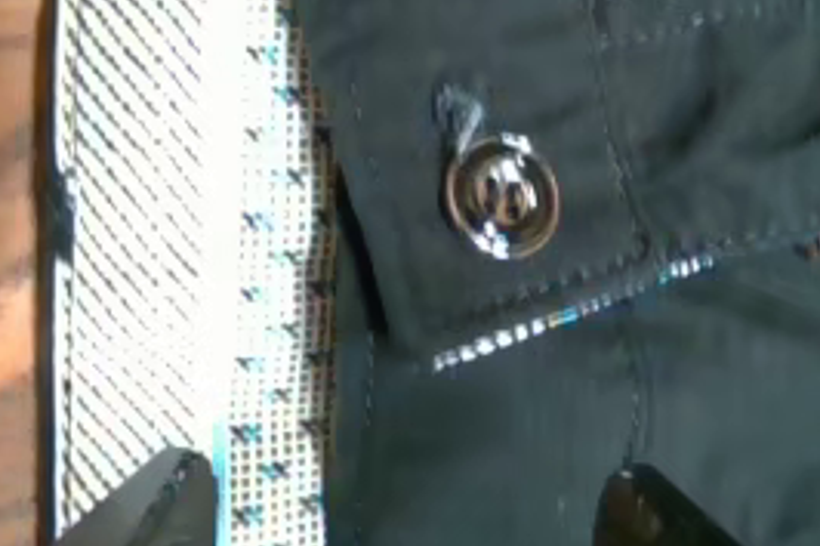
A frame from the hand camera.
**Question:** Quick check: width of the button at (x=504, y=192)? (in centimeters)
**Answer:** Roughly 1.5cm.

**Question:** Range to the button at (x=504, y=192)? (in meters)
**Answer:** Roughly 0.134m.

